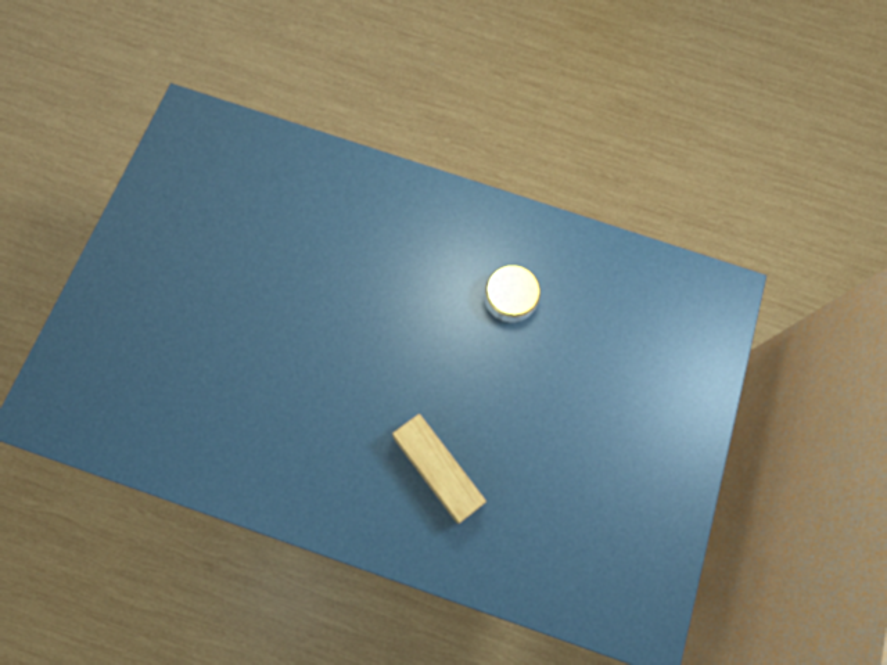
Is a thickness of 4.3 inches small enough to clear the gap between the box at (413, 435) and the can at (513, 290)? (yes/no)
Yes.
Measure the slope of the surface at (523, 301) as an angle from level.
1°.
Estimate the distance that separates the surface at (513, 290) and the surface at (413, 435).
10.7 inches.
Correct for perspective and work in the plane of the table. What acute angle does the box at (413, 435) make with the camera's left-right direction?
52°.
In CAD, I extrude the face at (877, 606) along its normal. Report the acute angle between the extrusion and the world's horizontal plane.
0°.
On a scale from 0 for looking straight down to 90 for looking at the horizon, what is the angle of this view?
17°.
